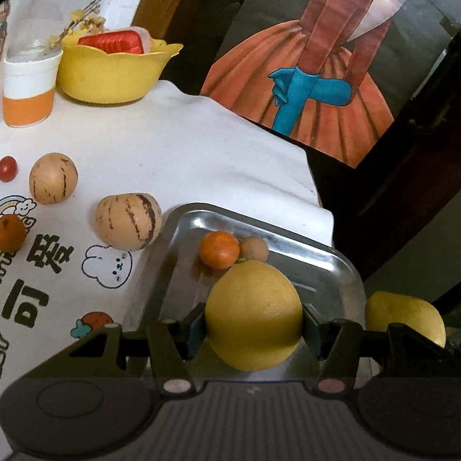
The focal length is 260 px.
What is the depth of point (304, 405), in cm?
5.2
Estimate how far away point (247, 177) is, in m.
0.337
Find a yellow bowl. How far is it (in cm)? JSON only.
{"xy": [95, 76], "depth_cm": 24.3}
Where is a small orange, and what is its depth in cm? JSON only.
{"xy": [219, 250], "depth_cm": 20.8}
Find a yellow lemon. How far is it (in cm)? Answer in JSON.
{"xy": [252, 311], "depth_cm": 11.8}
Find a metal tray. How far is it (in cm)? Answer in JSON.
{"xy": [176, 281], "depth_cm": 19.5}
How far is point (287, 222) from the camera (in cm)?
31.0
